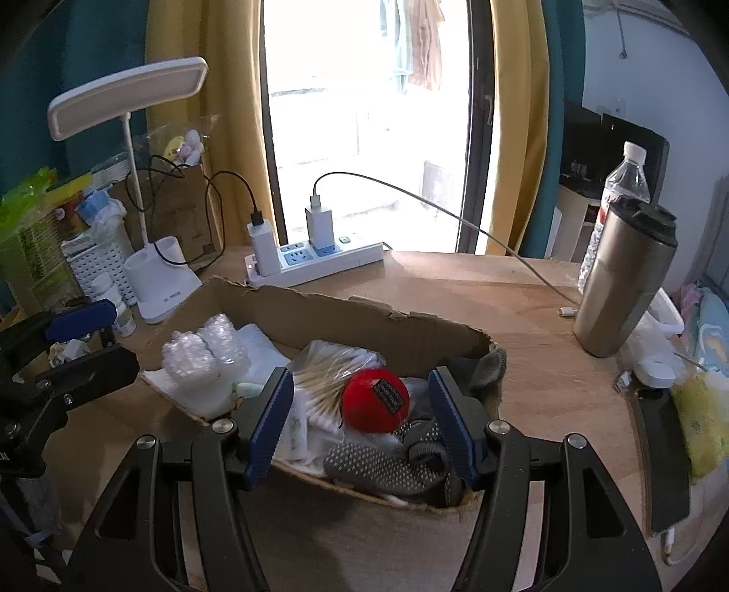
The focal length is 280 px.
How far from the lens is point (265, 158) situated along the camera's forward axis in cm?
46.4

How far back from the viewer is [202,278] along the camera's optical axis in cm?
38.0

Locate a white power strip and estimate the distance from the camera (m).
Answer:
[315, 264], 0.358 m

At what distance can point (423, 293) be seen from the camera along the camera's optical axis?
338 millimetres

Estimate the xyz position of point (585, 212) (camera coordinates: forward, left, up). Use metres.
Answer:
(0.789, -0.870, 0.330)

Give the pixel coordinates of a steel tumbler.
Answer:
[624, 283]

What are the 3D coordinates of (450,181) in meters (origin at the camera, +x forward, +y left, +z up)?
(1.459, -0.520, 0.666)

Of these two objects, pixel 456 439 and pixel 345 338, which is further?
pixel 345 338

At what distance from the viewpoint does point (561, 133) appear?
0.650 m

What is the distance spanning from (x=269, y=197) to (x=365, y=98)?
1.180 metres

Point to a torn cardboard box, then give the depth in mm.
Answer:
(346, 319), 223 mm

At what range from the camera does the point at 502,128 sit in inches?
25.35

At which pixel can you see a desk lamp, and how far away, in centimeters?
(160, 278), 32.2 centimeters

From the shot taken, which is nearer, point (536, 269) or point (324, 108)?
point (536, 269)

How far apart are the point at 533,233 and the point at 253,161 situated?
3.105 feet

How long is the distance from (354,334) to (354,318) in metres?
0.016

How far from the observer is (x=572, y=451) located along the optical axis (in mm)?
57

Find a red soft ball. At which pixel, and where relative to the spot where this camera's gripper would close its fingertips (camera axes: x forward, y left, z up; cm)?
(375, 401), offset (4.4, -0.8, -3.1)

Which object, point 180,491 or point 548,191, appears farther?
point 548,191

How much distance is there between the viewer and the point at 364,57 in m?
1.075

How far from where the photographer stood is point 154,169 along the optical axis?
0.270 metres

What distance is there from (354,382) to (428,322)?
68 millimetres
